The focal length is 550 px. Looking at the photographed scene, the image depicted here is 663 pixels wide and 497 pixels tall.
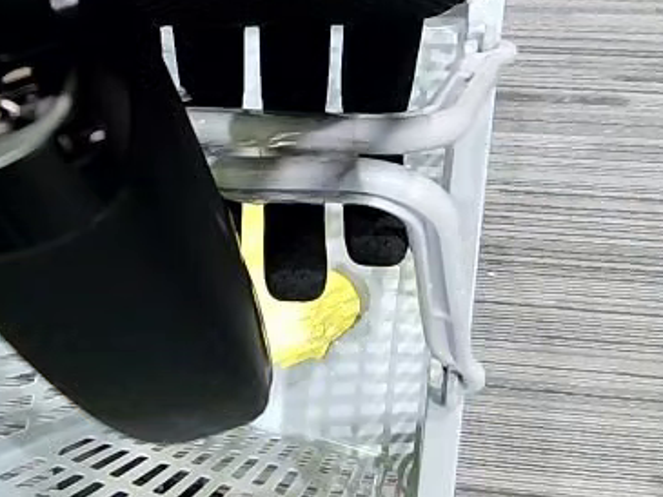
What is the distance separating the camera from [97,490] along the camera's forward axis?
0.30 metres

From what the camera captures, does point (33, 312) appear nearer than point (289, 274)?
Yes

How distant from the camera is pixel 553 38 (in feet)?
2.44

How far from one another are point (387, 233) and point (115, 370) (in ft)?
0.27

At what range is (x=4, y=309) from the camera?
0.06m

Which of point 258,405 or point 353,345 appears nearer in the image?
point 258,405

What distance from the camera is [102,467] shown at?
12.62 inches

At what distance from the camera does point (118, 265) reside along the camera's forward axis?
0.06 metres

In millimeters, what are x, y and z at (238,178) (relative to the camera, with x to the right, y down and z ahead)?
(-17, -13, 99)

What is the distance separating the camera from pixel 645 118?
714mm

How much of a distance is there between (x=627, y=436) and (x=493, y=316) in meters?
0.16

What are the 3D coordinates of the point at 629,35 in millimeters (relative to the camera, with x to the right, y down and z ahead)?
(381, -280, 751)

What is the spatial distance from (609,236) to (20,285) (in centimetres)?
69.9

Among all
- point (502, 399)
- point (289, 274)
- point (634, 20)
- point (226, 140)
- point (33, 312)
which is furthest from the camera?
point (634, 20)

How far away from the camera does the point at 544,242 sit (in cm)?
66.1

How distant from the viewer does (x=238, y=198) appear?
103mm

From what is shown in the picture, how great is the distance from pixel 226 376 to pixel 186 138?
40 millimetres

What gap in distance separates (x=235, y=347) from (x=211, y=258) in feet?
0.06

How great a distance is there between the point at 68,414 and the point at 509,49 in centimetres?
33.2

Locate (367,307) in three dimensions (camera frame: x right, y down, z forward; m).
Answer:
(0.028, 0.047, 0.462)

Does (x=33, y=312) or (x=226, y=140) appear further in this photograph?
(x=226, y=140)

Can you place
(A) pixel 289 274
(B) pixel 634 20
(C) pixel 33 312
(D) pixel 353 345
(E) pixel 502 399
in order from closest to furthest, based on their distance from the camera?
(C) pixel 33 312 → (A) pixel 289 274 → (D) pixel 353 345 → (E) pixel 502 399 → (B) pixel 634 20

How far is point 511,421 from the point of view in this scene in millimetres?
603
